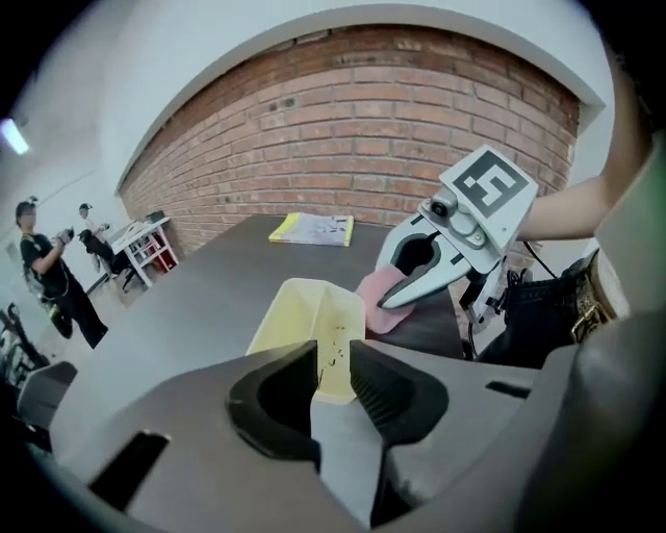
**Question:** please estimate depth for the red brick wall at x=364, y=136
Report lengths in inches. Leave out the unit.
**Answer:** 16.4

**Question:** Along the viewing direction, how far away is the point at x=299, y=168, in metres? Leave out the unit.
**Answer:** 0.540

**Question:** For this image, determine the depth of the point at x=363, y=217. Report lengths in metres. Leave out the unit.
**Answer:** 0.585

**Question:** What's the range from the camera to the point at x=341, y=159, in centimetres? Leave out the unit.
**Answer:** 48.4

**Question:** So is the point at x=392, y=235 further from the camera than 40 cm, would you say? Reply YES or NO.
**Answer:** NO

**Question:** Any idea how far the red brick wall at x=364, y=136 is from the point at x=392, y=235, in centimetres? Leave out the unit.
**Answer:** 44.3

